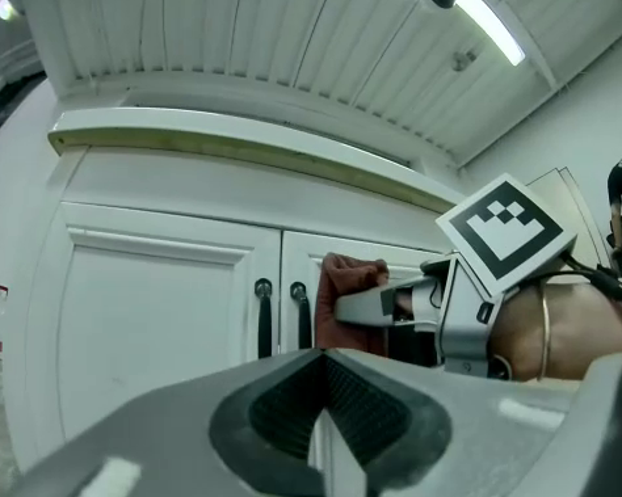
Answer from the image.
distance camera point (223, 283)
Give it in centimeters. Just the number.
19.8
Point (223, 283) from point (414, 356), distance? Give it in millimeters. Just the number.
194
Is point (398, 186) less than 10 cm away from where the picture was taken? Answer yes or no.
no
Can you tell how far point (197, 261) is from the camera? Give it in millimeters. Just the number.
196
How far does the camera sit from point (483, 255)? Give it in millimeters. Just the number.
88
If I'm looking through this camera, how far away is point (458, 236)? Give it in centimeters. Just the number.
10.4
